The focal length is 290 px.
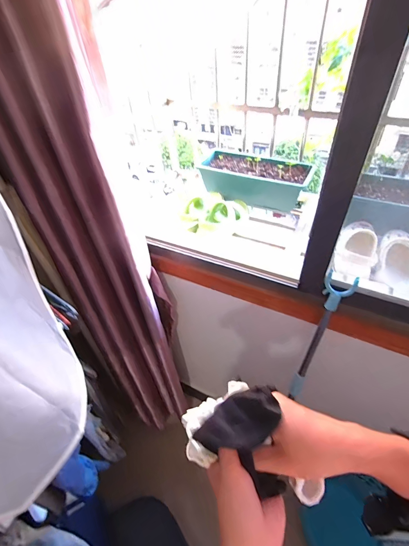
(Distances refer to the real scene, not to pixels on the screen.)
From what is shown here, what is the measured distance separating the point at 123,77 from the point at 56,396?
1049 millimetres

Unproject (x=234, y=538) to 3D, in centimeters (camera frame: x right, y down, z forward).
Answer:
(2.7, 23.9, 26.1)

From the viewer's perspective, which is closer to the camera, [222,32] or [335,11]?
[335,11]

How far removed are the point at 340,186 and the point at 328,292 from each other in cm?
23.5

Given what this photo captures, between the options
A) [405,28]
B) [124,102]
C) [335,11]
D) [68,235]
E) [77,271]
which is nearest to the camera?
[405,28]

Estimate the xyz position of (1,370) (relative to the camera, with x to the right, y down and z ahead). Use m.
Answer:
(-0.199, 0.095, 0.284)

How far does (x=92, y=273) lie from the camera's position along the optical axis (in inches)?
28.69

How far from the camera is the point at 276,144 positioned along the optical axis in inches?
44.59

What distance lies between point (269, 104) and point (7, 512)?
122.8 cm

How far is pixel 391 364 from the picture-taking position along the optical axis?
3.138 feet

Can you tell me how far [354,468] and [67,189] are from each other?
0.644m

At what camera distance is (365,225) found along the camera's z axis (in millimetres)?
947

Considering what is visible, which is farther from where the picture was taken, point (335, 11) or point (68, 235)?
point (335, 11)

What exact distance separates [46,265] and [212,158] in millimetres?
803

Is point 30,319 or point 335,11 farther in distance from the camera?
point 335,11

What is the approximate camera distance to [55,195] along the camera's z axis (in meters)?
0.590

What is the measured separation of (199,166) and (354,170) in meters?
0.810

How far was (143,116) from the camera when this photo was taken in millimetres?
1114

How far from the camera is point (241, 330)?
93.0cm

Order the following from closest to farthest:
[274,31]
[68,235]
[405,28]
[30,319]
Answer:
[405,28], [30,319], [68,235], [274,31]

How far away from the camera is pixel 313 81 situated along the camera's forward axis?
0.951 metres

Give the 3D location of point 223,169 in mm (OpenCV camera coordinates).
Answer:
(76, -414, 1159)

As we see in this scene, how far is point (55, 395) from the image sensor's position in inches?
13.49
